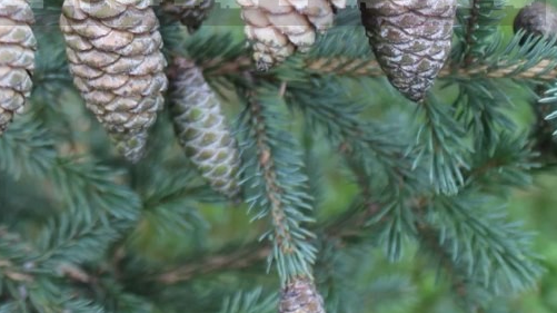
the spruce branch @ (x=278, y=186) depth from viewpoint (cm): 34.2
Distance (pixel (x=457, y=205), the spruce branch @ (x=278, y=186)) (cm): 5.8
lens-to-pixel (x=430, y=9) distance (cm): 29.0
